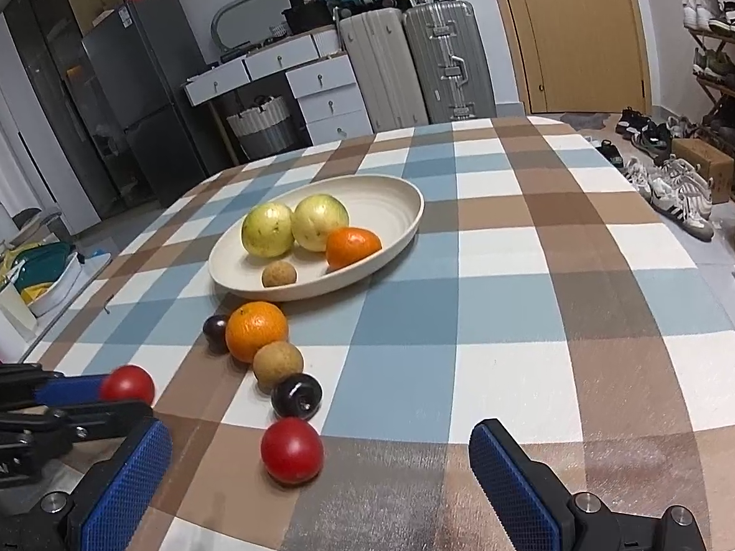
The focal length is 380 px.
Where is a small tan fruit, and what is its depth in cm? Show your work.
Pixel: (279, 358)
Edges: (255, 374), (298, 350)
Size in the image = sqrt((298 - 255)**2 + (374 - 350)**2) = 49 px
Real size ~ 2.8 cm
Distance from the camera = focal length * real size / size in the image = 380 * 2.8 / 49 = 21.7 cm
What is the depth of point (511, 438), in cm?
9.5
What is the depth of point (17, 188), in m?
2.566
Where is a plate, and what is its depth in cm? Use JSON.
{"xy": [383, 203], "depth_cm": 35.7}
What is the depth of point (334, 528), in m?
0.151
